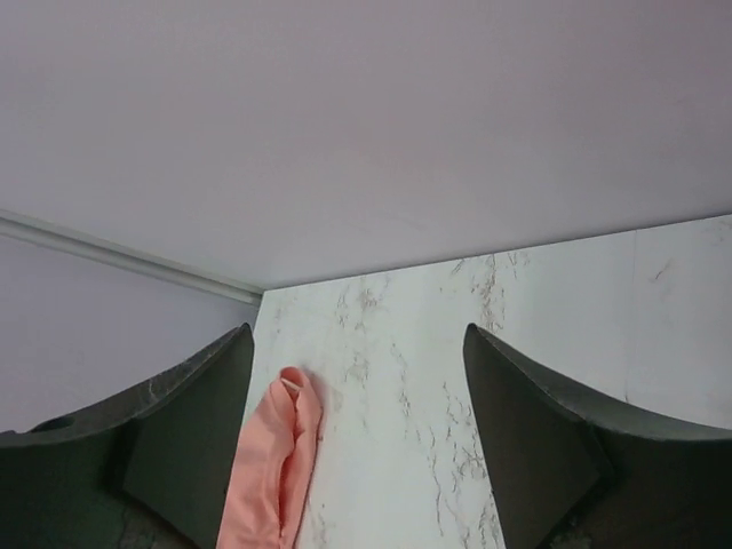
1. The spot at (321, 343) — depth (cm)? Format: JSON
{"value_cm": 50.5}
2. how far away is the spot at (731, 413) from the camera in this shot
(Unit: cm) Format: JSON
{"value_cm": 18.4}
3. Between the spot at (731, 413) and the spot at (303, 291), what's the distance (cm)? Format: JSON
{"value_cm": 47.3}
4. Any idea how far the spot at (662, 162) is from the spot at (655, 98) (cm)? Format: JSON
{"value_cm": 4.4}
